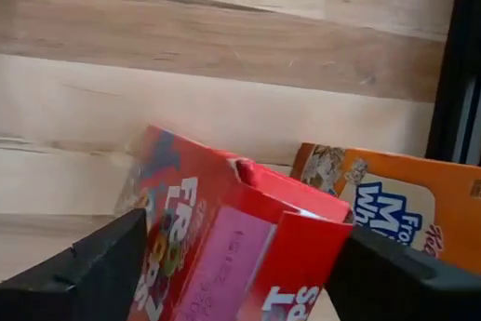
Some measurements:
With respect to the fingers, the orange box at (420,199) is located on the right.
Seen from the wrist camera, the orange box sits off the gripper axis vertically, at 0.4 cm up.
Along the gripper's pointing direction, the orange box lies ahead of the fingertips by 0.8 cm.
